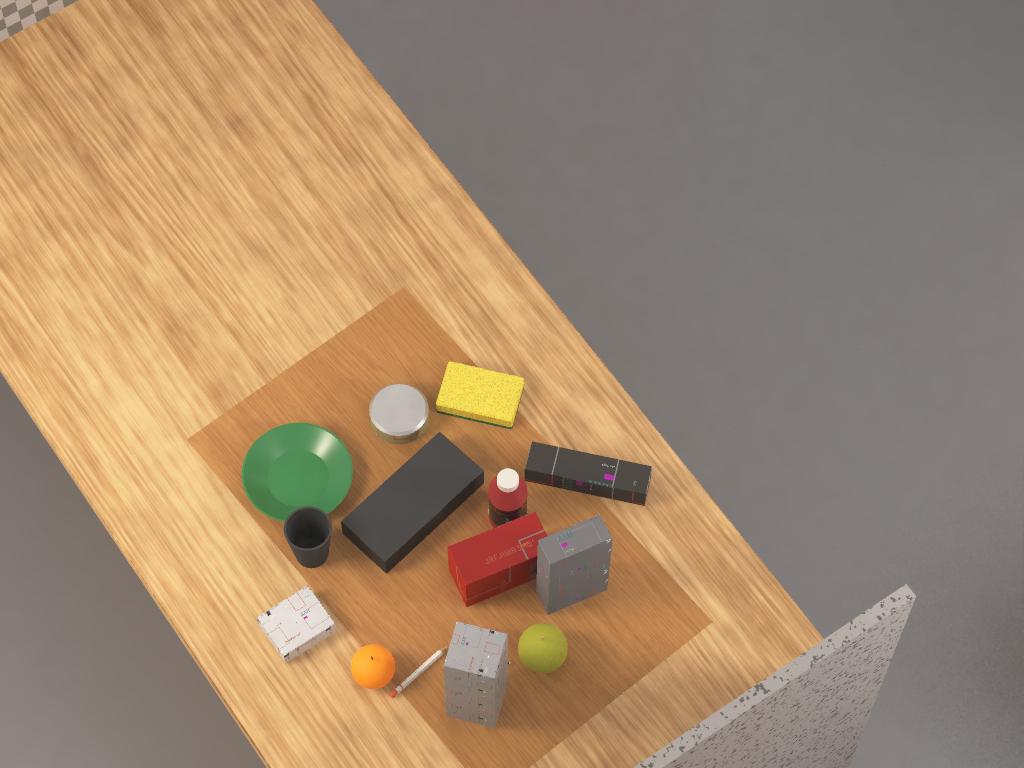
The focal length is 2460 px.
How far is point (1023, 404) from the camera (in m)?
4.236
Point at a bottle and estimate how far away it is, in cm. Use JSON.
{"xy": [506, 497], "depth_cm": 337.4}
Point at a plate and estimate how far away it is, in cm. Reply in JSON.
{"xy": [296, 470], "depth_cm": 349.8}
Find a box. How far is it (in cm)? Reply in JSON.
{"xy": [296, 624], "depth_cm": 336.3}
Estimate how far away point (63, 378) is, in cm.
357.0
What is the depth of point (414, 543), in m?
3.435
